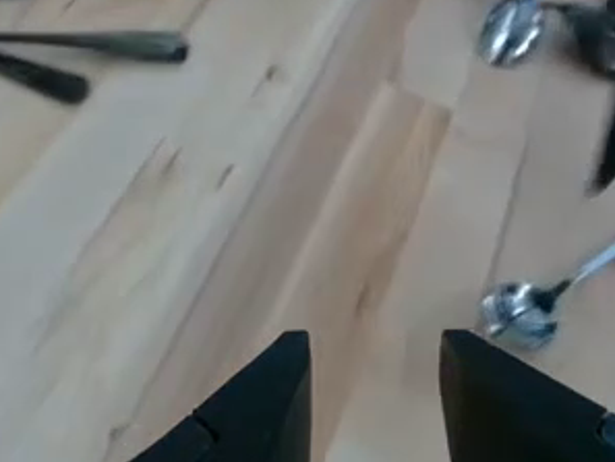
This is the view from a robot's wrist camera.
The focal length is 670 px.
Q1. From the camera, how far is the point at (x=245, y=139), in cm? Leave out the unit.
A1. 34.6

Q2. Find the real distance, not the image one, between the point at (x=112, y=293) and the point at (x=36, y=131). (in cm) Leave out the unit.
A2. 9.6

Q3. Q: distance between the point at (x=121, y=172) and the point at (x=245, y=139), in cm? Leave out the unit.
A3. 6.5

Q4. If I'm looking through this camera, how far away is the point at (x=36, y=131), in cm? Leave out the unit.
A4. 32.5

Q5. Of the point at (x=164, y=121) and the point at (x=417, y=448), which sits deeper in the scene?
A5. point at (x=164, y=121)

Q6. From the camera, how far is the point at (x=121, y=172), in cm? Leave out the unit.
A6. 32.0

Q7. How much distance lies between the point at (x=382, y=330) and the point at (x=417, y=448), point to point, in cm? Leave out the unit.
A7. 5.3

Q8. Is the point at (x=112, y=293) less than 40 cm out from the lens? (yes/no)
A8. Yes.

